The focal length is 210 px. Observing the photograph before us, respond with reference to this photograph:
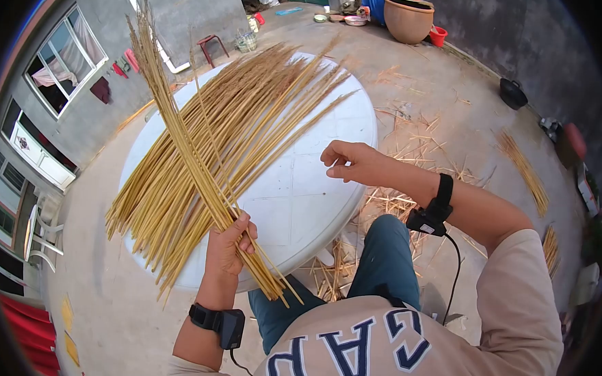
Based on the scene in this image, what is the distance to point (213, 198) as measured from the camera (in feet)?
1.03

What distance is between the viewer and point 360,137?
459 millimetres

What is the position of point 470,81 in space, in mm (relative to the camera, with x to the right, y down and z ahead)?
(1881, -1198, 1530)

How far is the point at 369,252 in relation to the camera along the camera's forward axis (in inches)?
22.29

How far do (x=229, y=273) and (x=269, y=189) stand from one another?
0.20 m

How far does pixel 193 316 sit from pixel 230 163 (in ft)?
1.10

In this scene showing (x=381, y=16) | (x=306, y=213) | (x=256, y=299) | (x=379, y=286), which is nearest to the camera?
(x=306, y=213)

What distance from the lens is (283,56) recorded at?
2.143 ft

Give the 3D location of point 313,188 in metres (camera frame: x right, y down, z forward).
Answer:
(0.025, 0.002, 0.418)

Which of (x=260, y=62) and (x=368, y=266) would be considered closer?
(x=368, y=266)

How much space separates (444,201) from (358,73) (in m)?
1.88

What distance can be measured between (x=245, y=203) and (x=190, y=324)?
267 millimetres

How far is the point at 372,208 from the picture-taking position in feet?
3.66

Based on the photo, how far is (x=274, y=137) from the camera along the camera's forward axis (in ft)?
1.61

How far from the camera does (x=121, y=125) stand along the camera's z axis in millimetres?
2211

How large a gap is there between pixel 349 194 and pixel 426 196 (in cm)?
16.5

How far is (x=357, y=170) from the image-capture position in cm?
29.6

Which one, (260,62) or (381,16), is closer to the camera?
(260,62)

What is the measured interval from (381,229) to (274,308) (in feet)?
1.22

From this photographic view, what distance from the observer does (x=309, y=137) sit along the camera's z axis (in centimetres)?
47.8

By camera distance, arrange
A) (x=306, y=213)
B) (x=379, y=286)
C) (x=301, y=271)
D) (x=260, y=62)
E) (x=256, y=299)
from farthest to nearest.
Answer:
(x=301, y=271) > (x=260, y=62) > (x=256, y=299) > (x=379, y=286) > (x=306, y=213)

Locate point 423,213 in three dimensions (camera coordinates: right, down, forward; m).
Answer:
(0.196, 0.041, 0.296)

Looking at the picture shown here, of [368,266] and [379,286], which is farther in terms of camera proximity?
[368,266]
